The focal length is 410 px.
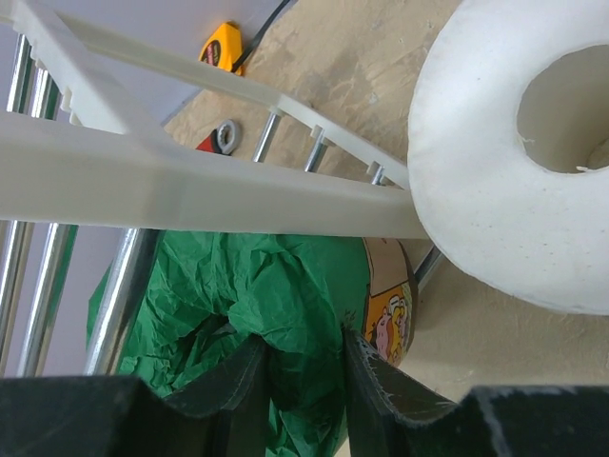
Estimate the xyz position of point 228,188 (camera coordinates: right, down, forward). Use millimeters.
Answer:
(-19, -10, 102)

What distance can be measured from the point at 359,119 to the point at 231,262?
19.2 centimetres

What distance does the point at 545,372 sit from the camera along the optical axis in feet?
0.663

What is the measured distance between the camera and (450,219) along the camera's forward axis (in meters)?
0.136

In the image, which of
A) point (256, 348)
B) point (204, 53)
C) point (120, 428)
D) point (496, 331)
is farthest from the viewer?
point (204, 53)

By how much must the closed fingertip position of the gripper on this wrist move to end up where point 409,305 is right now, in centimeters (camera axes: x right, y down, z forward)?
(4.7, -0.2, 4.3)

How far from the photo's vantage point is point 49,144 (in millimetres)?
76

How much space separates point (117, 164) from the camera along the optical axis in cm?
8.4

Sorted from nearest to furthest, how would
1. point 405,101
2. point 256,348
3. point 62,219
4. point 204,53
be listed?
point 62,219 < point 256,348 < point 405,101 < point 204,53

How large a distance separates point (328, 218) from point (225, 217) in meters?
0.038

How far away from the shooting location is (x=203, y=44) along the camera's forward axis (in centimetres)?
43.9

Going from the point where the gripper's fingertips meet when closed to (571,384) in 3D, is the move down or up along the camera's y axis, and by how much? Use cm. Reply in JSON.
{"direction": "down", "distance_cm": 3.9}

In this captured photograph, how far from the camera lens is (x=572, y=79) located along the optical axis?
122 mm

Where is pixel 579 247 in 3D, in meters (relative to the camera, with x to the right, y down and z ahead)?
(0.075, 0.005, 0.109)

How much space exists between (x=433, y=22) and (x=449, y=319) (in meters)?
0.185

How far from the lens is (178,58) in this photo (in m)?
0.255

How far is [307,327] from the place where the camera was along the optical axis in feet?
0.411

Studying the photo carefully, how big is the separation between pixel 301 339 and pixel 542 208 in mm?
80

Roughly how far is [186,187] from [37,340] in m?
0.118

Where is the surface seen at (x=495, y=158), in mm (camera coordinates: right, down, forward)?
(60, -22, 127)

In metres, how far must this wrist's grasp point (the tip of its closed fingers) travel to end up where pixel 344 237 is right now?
0.037

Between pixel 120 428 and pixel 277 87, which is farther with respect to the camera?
pixel 277 87

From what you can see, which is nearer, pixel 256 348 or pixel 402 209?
pixel 256 348

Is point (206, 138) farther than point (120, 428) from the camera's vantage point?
Yes

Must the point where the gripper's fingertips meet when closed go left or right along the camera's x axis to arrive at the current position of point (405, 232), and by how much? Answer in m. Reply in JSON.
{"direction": "right", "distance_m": 0.040}

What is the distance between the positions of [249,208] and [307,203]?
0.021 metres

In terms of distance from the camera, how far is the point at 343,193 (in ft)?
0.438
